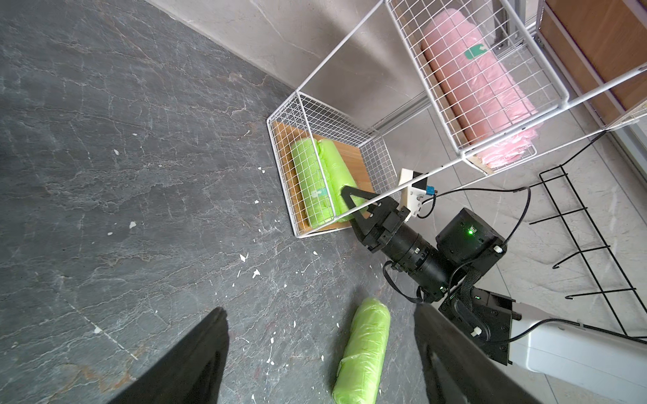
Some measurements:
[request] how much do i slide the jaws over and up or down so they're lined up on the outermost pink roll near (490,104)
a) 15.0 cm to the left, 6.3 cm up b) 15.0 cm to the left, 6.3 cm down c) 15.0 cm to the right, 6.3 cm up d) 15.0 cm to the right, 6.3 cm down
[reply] c) 15.0 cm to the right, 6.3 cm up
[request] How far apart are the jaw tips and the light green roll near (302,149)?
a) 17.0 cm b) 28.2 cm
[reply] b) 28.2 cm
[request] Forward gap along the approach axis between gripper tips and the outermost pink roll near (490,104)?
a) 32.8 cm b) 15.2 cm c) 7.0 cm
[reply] b) 15.2 cm
